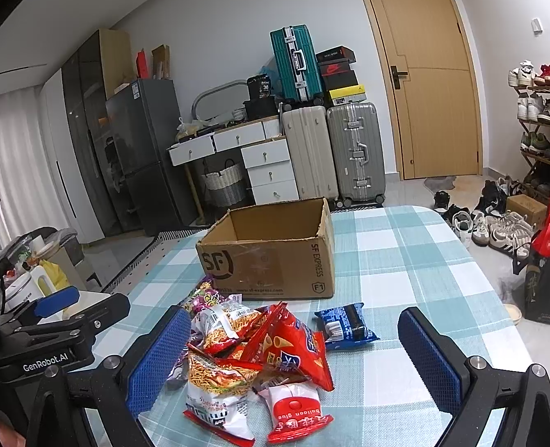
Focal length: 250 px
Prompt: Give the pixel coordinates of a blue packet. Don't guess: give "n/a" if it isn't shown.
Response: (346, 324)

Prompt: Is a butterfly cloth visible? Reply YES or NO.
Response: NO

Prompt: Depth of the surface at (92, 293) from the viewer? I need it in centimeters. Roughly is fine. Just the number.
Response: 72

